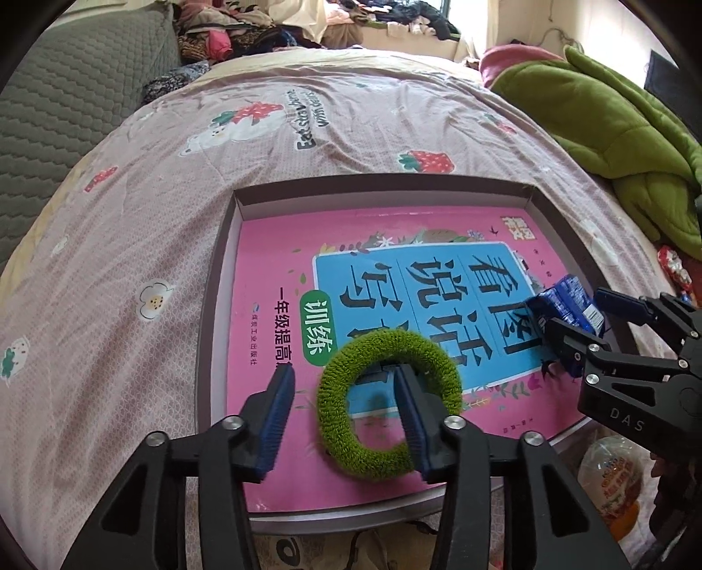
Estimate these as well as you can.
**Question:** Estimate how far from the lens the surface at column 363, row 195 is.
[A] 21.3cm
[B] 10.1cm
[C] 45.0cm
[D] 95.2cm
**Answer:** [A]

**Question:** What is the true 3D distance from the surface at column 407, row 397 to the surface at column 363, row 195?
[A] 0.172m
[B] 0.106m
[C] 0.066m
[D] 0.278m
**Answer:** [A]

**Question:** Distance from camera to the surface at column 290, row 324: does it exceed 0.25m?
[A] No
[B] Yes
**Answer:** [A]

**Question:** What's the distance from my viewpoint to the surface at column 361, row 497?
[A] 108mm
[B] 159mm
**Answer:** [A]

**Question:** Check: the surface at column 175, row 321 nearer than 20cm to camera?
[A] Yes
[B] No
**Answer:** [A]

